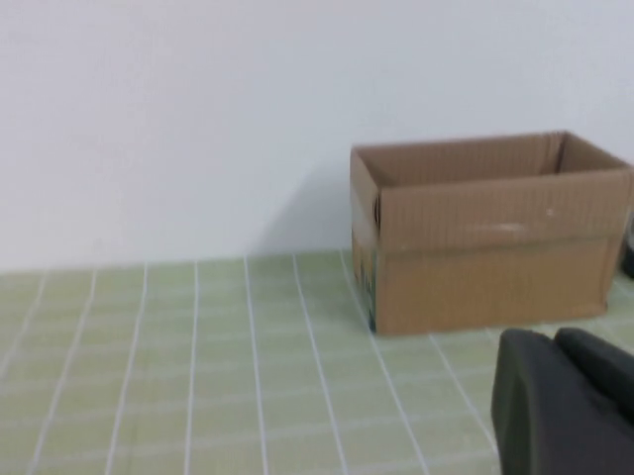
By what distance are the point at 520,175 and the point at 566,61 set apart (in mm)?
115

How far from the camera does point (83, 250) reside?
60.3cm

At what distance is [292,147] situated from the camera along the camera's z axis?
1.884 feet

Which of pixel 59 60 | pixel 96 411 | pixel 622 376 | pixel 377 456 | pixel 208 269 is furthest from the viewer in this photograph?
pixel 208 269

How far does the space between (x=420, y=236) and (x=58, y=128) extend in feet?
1.11

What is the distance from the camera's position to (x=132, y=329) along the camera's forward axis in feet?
1.71

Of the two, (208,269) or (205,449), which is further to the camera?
(208,269)

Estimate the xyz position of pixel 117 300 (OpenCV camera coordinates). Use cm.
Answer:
(-18.2, 4.6, 56.1)

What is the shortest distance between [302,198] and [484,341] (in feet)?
0.74

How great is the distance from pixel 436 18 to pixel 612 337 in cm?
30.9

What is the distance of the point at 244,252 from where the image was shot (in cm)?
62.1

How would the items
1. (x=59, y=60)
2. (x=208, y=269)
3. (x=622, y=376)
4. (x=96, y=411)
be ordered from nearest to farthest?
(x=622, y=376), (x=96, y=411), (x=59, y=60), (x=208, y=269)

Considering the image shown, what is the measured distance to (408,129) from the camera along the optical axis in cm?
57.7

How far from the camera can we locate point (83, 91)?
0.53 meters

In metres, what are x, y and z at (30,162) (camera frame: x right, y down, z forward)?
(-0.261, -0.081, 0.558)

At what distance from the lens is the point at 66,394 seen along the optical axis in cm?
44.9

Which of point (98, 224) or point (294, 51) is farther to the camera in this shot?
point (98, 224)

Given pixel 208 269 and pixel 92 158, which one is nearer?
pixel 92 158

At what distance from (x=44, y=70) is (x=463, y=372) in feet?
1.41

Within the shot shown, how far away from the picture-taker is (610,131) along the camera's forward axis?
0.60 metres

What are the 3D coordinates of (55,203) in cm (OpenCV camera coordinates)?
(-24.6, -4.5, 57.8)

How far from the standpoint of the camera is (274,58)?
1.758 ft

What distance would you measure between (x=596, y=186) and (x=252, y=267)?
1.056 feet
